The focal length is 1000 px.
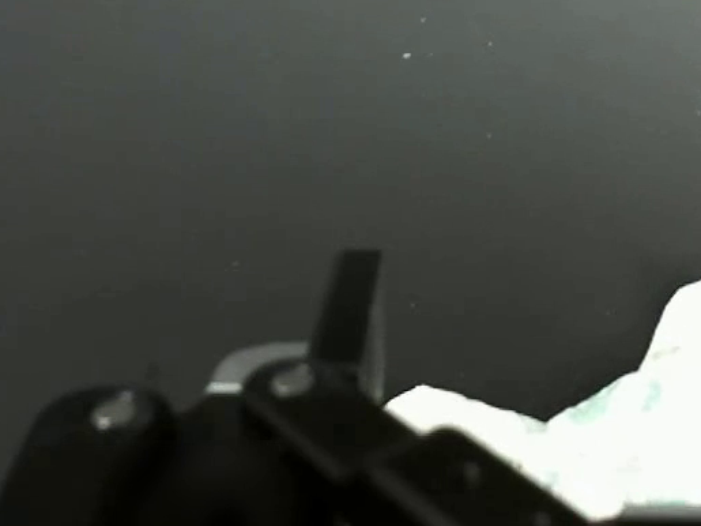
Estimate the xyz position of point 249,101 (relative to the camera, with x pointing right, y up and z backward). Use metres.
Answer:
(-0.035, 0.057, -0.354)

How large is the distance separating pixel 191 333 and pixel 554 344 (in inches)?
5.16

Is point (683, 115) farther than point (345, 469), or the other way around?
point (683, 115)

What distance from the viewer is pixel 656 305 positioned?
32.6 cm

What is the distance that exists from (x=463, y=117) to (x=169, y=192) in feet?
0.36

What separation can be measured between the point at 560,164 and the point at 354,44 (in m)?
0.08

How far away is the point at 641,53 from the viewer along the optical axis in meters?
0.31

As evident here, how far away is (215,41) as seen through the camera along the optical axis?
1.160 ft

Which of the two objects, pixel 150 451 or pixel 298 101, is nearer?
pixel 150 451

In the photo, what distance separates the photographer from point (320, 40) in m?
0.34

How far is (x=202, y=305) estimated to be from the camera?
370 millimetres

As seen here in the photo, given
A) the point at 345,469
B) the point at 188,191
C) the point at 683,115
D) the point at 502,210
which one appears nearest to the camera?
the point at 345,469

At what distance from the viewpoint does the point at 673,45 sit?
31.1 cm

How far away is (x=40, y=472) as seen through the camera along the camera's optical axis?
104 mm

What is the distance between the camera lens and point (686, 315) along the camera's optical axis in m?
0.32

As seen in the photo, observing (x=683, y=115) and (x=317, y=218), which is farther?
(x=317, y=218)

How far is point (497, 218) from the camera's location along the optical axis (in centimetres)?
33.6

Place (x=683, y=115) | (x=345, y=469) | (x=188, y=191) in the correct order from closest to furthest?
(x=345, y=469), (x=683, y=115), (x=188, y=191)

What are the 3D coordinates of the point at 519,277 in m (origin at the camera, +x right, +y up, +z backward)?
(0.058, -0.005, -0.337)

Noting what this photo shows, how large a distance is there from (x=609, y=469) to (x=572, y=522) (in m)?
0.26

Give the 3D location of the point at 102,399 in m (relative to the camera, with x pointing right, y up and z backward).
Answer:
(-0.026, -0.014, -0.112)

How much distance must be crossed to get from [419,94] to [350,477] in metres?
0.25
